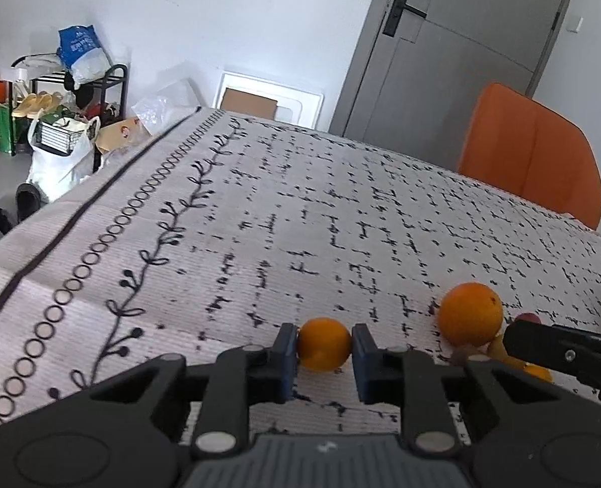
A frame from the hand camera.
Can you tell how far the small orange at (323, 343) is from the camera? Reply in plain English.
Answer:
The small orange at (323, 343) sits 13.7 centimetres from the camera.
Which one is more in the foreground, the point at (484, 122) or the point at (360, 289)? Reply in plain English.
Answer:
Of the point at (484, 122) and the point at (360, 289), the one in front from the camera's view is the point at (360, 289).
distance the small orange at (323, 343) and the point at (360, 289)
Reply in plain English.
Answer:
Taking depth into account, the small orange at (323, 343) and the point at (360, 289) are 9.2 centimetres apart.
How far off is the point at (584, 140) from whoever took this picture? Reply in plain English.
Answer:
The point at (584, 140) sits 73.0 centimetres from the camera.
